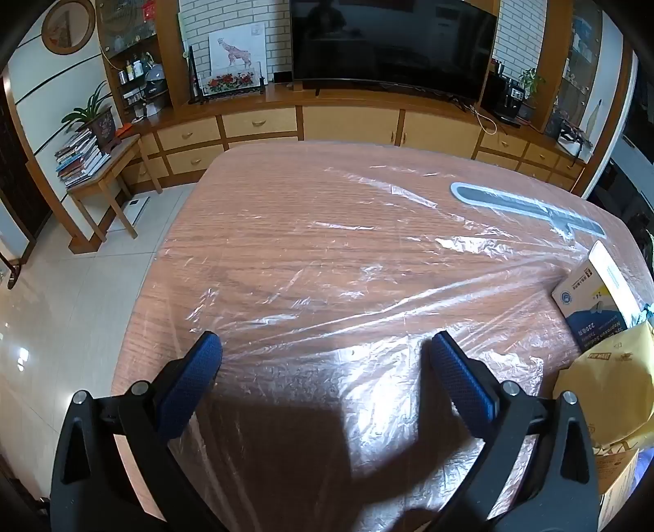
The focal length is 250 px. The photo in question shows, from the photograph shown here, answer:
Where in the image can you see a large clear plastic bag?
(368, 262)

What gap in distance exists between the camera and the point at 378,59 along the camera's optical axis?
1054 mm

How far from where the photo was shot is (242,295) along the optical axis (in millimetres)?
127

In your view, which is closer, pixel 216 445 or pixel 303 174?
pixel 216 445

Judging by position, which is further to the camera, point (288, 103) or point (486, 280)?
point (288, 103)

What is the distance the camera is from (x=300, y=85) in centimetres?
122.7

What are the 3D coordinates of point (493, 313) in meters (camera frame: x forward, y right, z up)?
(0.119, 0.098, -0.026)

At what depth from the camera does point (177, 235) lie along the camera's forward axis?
15.3cm

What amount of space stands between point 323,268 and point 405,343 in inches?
2.32

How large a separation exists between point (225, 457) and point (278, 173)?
0.193 m

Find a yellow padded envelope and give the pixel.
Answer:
(617, 385)

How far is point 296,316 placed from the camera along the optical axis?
4.75 inches

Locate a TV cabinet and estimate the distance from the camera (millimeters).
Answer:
[351, 122], 1254 millimeters

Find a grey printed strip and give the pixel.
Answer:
(527, 206)

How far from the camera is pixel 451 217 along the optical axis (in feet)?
0.532

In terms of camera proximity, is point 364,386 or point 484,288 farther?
point 484,288

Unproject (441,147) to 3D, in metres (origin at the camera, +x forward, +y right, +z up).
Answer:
(1.362, 0.756, 0.776)

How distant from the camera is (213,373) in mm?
97

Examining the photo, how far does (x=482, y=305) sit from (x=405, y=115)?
4.790ft

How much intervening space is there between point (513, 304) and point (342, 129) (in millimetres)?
1434

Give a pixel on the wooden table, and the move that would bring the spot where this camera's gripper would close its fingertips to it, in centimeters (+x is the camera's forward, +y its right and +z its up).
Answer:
(254, 196), offset (4.3, -5.1, 8.7)

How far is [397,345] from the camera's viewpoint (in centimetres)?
11.2
